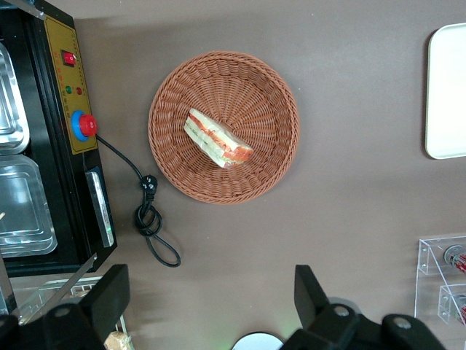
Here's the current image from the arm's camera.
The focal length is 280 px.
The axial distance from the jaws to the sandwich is 14 in.
